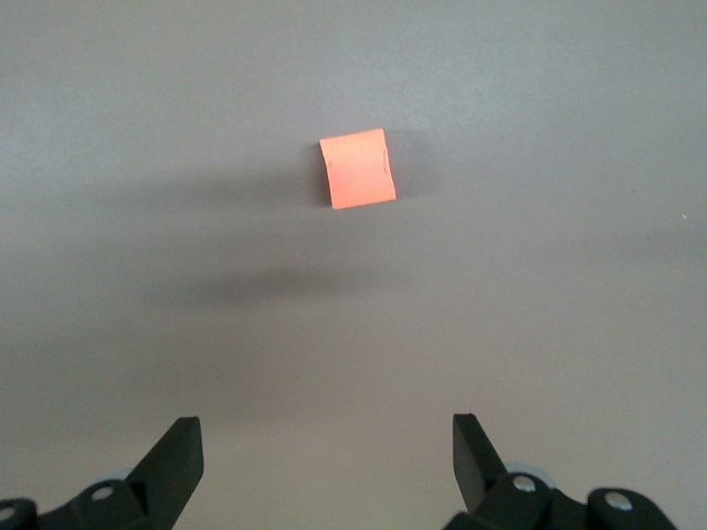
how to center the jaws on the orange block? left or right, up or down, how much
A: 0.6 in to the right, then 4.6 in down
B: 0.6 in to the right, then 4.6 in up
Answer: B
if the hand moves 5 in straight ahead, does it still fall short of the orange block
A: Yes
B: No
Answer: A
